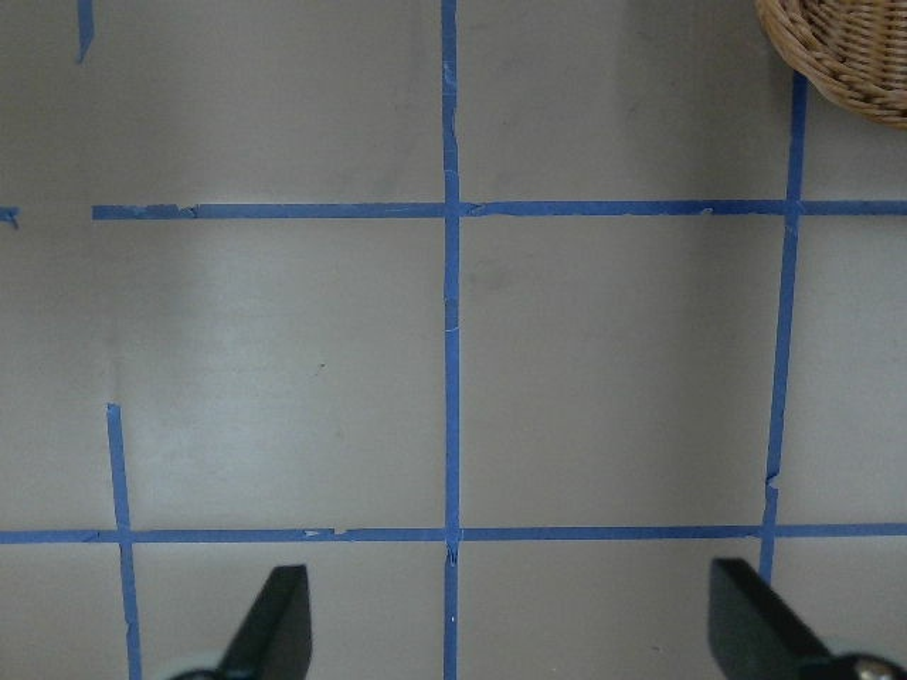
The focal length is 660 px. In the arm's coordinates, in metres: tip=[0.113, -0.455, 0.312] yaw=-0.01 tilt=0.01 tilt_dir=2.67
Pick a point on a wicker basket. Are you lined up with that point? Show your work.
Wicker basket: at (845, 43)
Where the gripper would land: (477, 381)
Gap right in the image ≈ 0.246 m
Gap up in the image ≈ 0.225 m
Image right, in the arm's axes = (cos(yaw), sin(yaw)) = (cos(-0.01), sin(-0.01)) = (1.000, -0.010)
Image up, in the arm's axes = (-sin(yaw), cos(yaw)) = (0.010, 1.000)
Move = gap right × image right + gap up × image up = 0.246 × (1.000, -0.010) + 0.225 × (0.010, 1.000) = (0.248, 0.223) m
Target = tip + move = (0.113, -0.455) + (0.248, 0.223) = (0.361, -0.232) m
Distance to move = √(0.248² + 0.223²) = 0.334 m
Lined up (within 0.02 m)? 0.334 ≥ 0.02, so no
